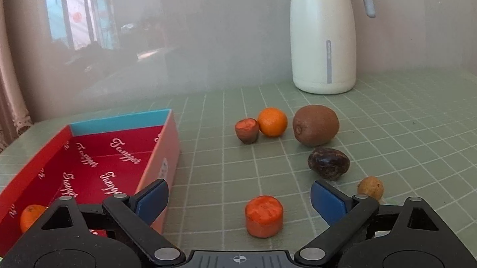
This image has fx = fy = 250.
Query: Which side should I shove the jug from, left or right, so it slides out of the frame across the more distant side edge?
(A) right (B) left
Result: A
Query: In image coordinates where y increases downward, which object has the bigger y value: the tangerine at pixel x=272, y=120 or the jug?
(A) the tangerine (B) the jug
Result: A
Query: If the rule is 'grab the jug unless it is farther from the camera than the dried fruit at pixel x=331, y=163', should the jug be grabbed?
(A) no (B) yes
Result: A
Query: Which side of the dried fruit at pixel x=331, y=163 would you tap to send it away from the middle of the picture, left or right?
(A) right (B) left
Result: B
